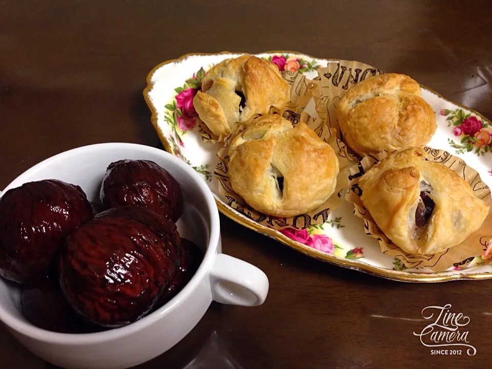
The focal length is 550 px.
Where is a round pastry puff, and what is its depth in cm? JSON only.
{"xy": [413, 193], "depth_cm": 30.5}
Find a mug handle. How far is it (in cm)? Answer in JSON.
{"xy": [237, 282], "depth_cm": 20.8}
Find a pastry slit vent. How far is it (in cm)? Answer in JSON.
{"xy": [424, 205], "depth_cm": 31.4}
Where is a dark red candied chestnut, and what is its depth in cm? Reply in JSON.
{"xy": [119, 265], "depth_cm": 19.6}
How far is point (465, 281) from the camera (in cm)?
29.0
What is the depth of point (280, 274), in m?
0.284
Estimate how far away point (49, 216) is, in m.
0.205
